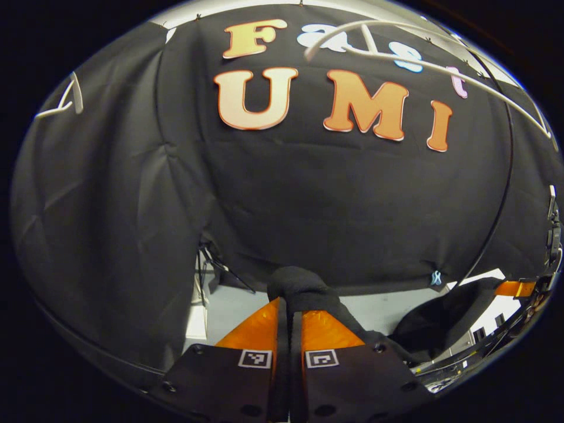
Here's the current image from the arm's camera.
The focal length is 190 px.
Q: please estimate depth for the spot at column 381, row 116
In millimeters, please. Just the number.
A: 578
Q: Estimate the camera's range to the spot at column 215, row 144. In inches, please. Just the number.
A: 27.3
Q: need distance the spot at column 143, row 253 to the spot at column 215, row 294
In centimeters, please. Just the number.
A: 67.4
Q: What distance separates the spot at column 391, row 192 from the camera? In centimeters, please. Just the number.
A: 73.5
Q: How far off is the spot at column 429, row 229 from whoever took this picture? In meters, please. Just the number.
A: 0.758
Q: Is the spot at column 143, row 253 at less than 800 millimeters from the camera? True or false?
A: true
